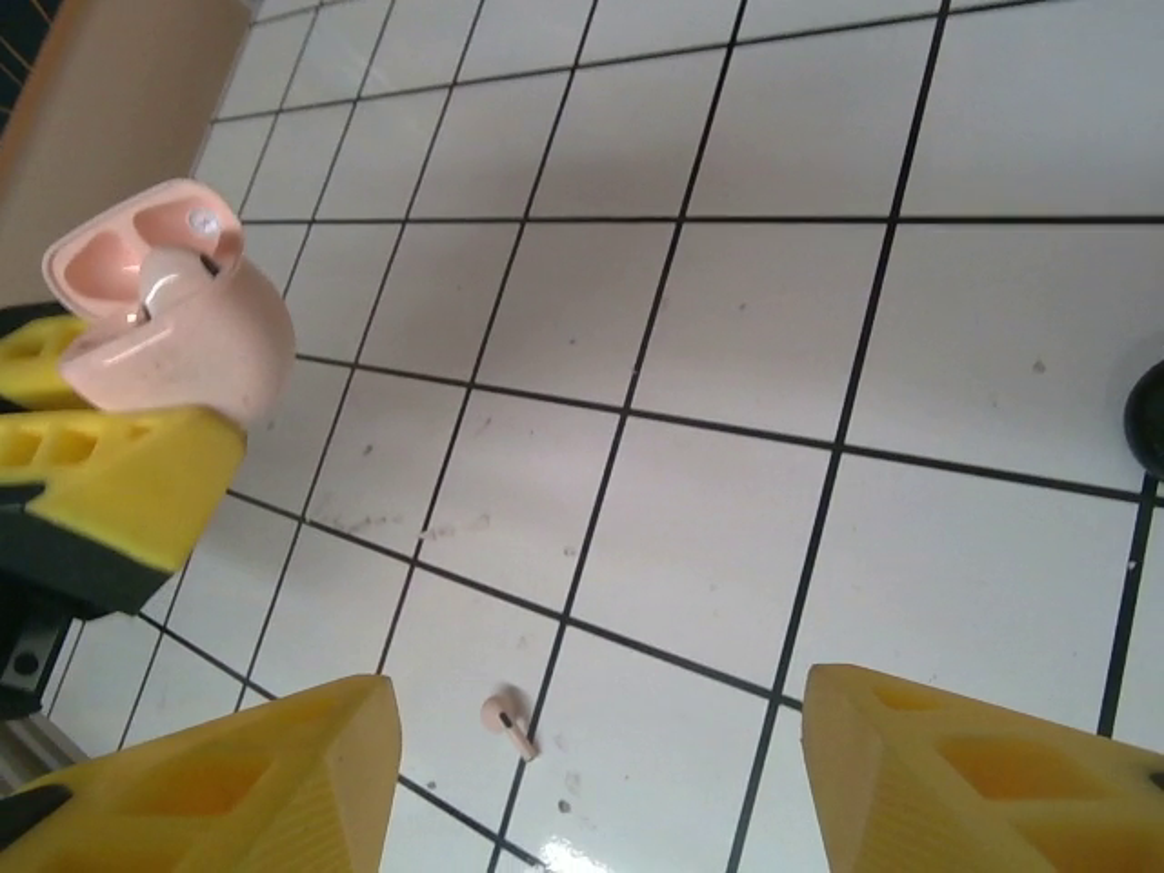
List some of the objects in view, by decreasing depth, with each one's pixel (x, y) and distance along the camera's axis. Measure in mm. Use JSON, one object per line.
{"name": "pink wireless earbud", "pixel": [499, 713], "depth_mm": 322}
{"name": "black round object", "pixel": [1144, 408], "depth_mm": 224}
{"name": "pink wireless earbud", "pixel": [168, 277], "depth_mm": 141}

